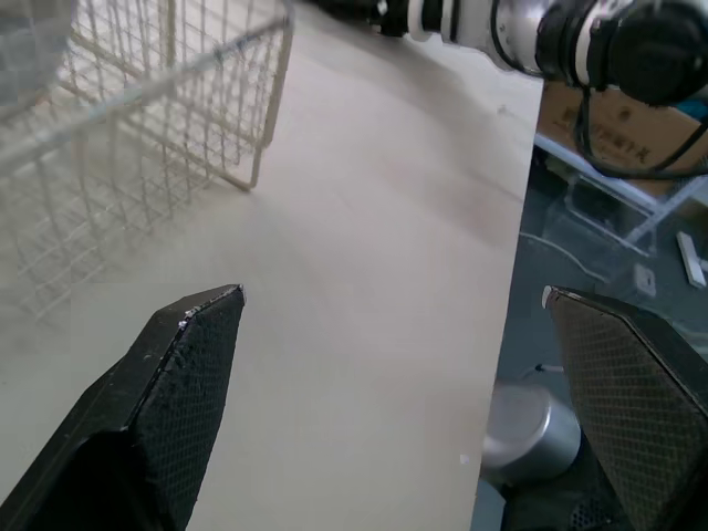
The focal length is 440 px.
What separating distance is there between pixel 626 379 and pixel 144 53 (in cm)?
27.1

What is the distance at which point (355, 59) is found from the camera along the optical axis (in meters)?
0.412

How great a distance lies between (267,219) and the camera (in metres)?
0.263

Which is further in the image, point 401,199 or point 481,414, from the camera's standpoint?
point 401,199

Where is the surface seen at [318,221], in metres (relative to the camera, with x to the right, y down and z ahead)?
(-0.023, -0.027, 0.274)

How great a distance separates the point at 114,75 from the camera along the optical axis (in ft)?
0.861

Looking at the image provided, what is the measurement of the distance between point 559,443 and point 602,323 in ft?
1.055

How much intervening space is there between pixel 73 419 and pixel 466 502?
19.0cm

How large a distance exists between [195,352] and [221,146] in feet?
0.679

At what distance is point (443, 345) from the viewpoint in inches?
9.80

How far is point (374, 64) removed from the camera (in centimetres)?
41.8

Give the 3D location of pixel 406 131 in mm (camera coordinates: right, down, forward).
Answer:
(44, -112, 368)

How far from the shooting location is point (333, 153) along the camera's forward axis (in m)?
0.320

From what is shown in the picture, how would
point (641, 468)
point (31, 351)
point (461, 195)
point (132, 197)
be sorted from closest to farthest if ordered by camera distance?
1. point (641, 468)
2. point (31, 351)
3. point (132, 197)
4. point (461, 195)

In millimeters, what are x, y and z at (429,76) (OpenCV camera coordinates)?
(76, -189, 439)

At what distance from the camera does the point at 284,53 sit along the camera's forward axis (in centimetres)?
20.3

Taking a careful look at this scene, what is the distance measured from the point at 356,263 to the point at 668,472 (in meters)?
0.209

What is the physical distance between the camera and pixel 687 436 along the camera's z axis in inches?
2.37

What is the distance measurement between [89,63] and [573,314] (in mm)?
302

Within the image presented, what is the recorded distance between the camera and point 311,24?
423 mm

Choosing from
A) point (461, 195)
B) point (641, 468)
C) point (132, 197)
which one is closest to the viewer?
point (641, 468)

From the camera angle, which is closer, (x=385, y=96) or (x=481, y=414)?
(x=481, y=414)
